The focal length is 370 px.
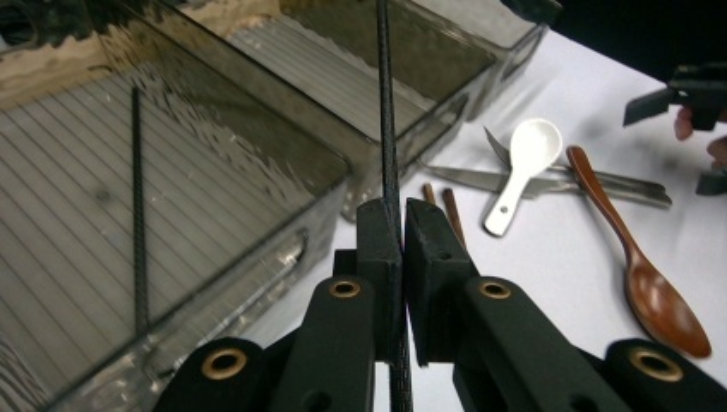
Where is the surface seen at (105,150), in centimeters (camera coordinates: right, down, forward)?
(-17.9, -3.9, 25.5)

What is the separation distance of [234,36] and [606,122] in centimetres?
40.1

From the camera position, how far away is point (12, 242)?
20.7 cm

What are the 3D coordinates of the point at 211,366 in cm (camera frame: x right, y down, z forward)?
(-2.3, 2.4, 5.5)

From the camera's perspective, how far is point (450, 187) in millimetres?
288

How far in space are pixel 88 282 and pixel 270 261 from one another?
0.115 m

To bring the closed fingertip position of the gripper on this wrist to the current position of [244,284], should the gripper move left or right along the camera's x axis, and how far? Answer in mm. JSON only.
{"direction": "left", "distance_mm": 60}

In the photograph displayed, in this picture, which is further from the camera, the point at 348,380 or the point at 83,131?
the point at 83,131

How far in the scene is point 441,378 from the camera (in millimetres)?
207

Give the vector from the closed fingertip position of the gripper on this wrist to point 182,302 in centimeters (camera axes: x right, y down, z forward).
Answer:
(-7.2, 2.6, 1.3)

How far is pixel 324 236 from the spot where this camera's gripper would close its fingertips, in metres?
0.102

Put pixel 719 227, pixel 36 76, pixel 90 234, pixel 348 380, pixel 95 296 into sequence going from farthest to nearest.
1. pixel 719 227
2. pixel 36 76
3. pixel 90 234
4. pixel 95 296
5. pixel 348 380

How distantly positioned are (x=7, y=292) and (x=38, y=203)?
0.058 meters

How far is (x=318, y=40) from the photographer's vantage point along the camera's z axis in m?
0.389

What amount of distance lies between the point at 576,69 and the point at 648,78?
0.354ft

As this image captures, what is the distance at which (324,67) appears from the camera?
36.5 cm

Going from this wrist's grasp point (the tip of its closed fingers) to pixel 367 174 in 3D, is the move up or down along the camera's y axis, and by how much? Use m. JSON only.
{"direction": "up", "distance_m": 0.026}

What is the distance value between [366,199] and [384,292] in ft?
0.533

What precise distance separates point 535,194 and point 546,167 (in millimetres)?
29

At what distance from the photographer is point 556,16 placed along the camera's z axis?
38.3 centimetres

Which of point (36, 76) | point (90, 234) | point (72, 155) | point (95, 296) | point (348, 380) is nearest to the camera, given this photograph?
point (348, 380)

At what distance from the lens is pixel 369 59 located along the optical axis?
368 millimetres

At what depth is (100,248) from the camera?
214mm

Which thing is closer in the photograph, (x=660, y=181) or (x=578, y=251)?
(x=578, y=251)

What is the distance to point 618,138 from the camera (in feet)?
1.265

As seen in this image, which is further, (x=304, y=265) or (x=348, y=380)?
(x=304, y=265)

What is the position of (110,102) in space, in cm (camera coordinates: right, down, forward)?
(-19.4, -8.0, 28.3)
